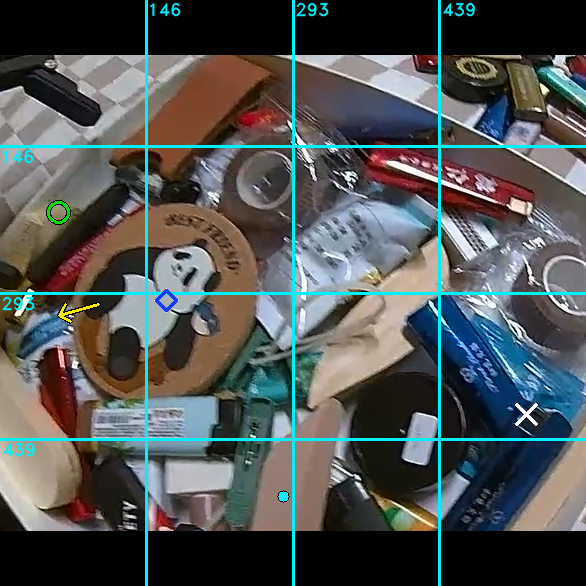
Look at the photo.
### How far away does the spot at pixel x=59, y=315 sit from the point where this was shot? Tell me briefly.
Estimated at 23 centimetres.

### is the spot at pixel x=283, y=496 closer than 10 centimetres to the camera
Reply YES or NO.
NO

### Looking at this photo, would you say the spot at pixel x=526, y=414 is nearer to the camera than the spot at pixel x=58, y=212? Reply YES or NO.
YES

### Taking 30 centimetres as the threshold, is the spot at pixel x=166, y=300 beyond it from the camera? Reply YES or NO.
NO

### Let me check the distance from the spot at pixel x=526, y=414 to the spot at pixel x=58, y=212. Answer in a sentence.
It's about 28 centimetres.

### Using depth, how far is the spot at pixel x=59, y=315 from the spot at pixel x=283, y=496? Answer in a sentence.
My estimate is 16 centimetres.

